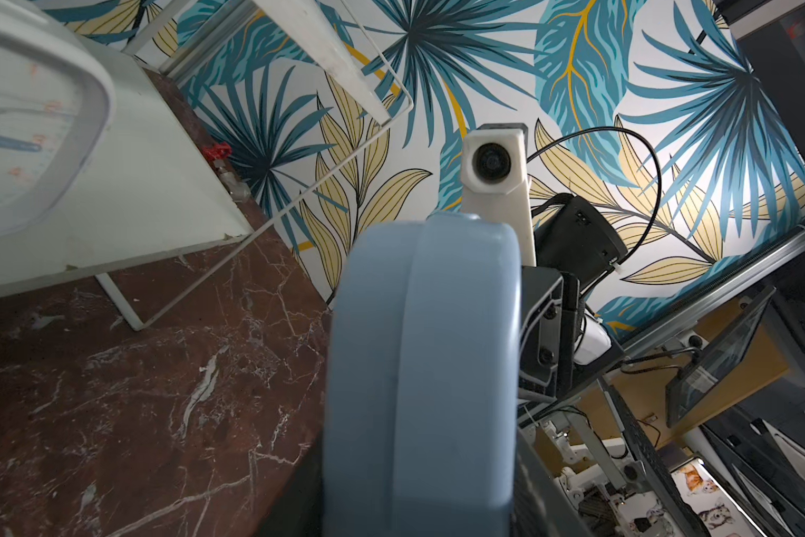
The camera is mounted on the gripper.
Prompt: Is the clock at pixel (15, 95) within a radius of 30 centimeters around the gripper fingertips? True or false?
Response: true

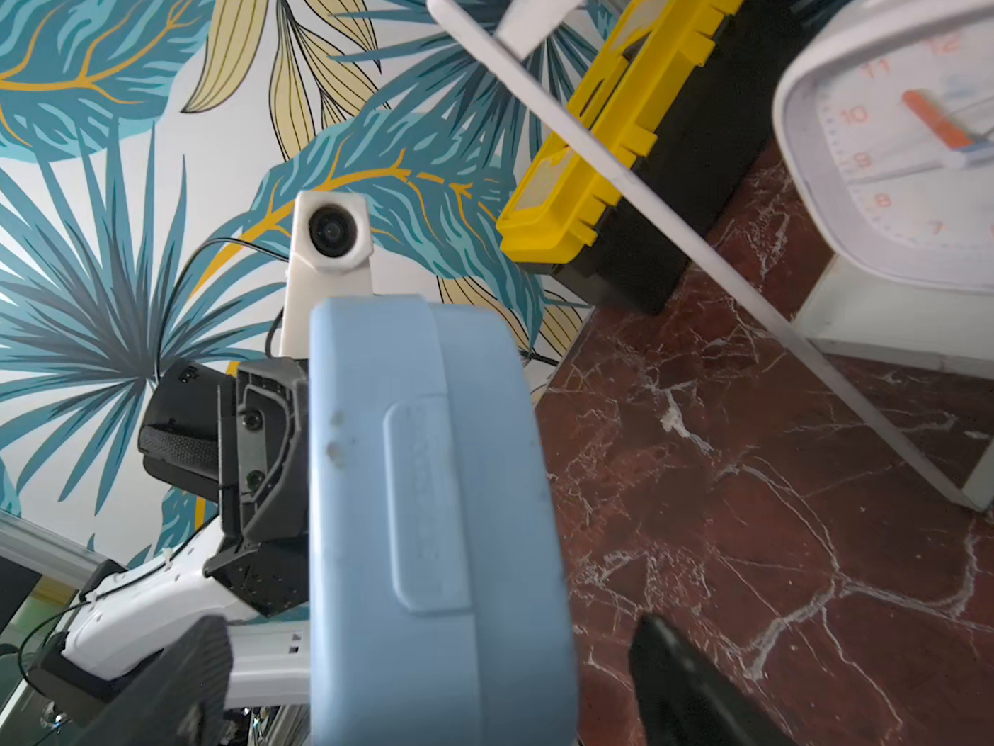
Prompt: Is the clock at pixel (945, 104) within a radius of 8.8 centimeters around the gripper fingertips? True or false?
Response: false

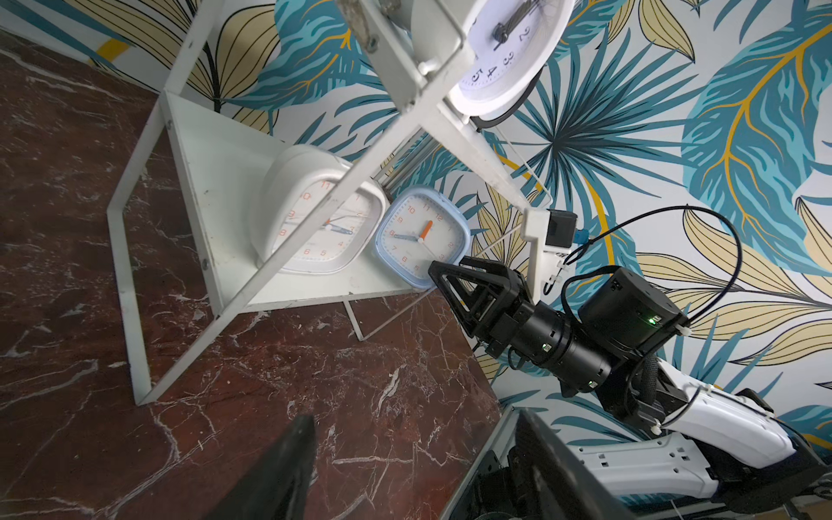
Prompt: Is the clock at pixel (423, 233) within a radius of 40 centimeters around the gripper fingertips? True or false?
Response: true

